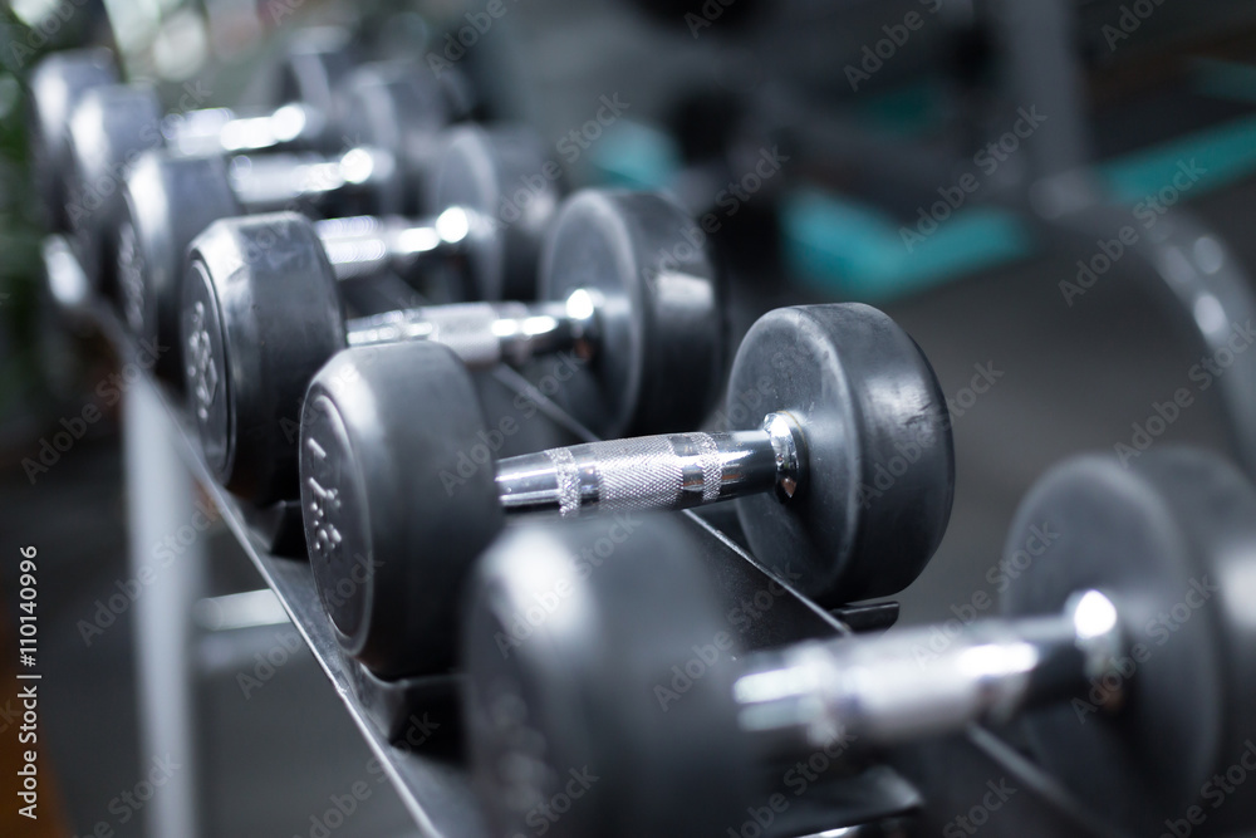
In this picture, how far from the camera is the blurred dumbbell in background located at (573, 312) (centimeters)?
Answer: 88.4 cm
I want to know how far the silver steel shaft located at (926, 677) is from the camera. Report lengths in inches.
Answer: 24.1 in
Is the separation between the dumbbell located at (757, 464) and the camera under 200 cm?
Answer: Yes
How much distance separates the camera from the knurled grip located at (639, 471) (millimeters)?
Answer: 721 mm
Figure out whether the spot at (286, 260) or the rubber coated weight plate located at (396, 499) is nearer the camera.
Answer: The rubber coated weight plate located at (396, 499)
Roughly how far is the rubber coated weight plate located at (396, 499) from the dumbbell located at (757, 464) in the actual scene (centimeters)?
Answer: 15.8 cm
